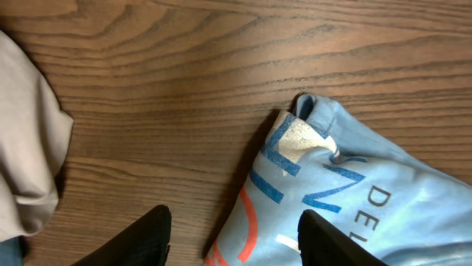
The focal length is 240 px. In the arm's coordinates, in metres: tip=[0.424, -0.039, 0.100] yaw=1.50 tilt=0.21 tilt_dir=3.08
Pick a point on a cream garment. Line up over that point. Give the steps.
Cream garment: pixel (35, 123)
Going straight down, the gripper lands at: (236, 144)
Error right in the image ≈ -0.145 m
Error up in the image ≈ 0.022 m
Image right, in the arm's axes = (cos(yaw), sin(yaw)) = (cos(1.50), sin(1.50)) = (0.071, 0.997)
Image up, in the arm's axes = (-sin(yaw), cos(yaw)) = (-0.997, 0.071)
Move = error right · image right + error up · image up = -0.145 · (0.071, 0.997) + 0.022 · (-0.997, 0.071) = (-0.032, -0.143) m
New position = tip + move = (0.424, -0.039) + (-0.032, -0.143) = (0.392, -0.182) m
Distance to move = √((-0.032)² + (-0.143)²) = 0.147 m
Already lined up (within 0.02 m)? 0.147 ≥ 0.02, so no
